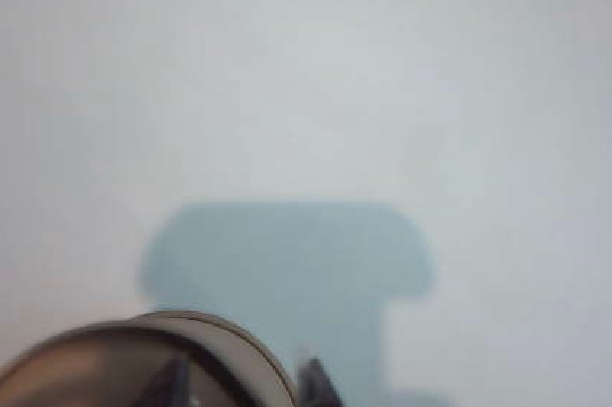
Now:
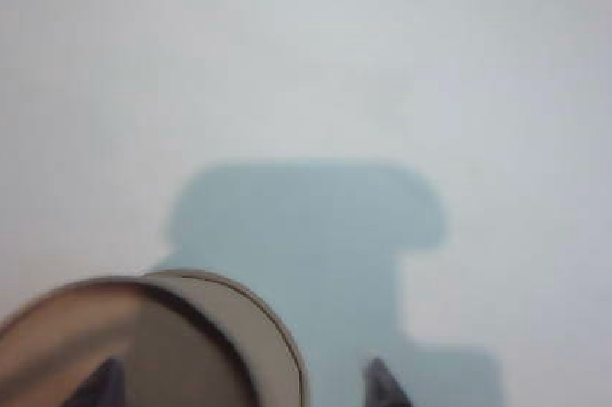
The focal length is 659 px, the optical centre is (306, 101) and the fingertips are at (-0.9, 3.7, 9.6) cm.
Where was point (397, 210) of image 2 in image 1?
[393, 258]
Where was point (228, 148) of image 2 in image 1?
[231, 181]
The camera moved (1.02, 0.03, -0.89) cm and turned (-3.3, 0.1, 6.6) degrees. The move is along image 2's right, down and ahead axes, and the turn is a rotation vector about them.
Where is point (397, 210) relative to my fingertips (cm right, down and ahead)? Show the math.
Match in image 1: (393, 258)
Lens distortion: small
With the camera's turn undone = (393, 258) rotated by (3.3, -0.1, -6.6) degrees = (406, 208)
Disparity in x = 406 − 397 = 9 px, too small to triangulate
Estimated depth ≈ 21.7 cm
Right of the camera = (x − centre x) × depth ÷ focal length = (397 − 306) × 21.7 ÷ 659 = 3.0 cm
Down from the camera = (y − centre y) × depth ÷ focal length = (210 − 101) × 21.7 ÷ 659 = 3.6 cm
Offset = (right, down, depth) − fingertips = (3.0, 3.6, 21.7) − (-0.9, 3.7, 9.6) = (3.9, -0.1, 12.1) cm
Would the fingertips close on that exact spot? no
